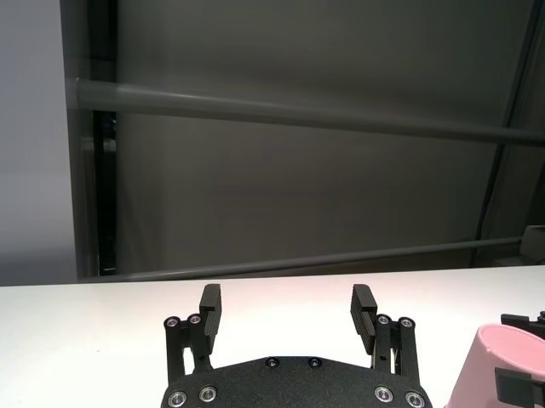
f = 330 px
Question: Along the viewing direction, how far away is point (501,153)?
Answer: Looks like 1264 mm.

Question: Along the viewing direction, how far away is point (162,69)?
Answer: Looks like 755 mm.

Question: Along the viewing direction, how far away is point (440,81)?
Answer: Looks like 1074 mm.

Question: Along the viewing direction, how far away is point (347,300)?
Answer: Looks like 422 mm.

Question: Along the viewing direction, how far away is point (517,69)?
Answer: Looks like 1192 mm.

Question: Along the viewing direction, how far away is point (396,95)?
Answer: Looks like 1022 mm.

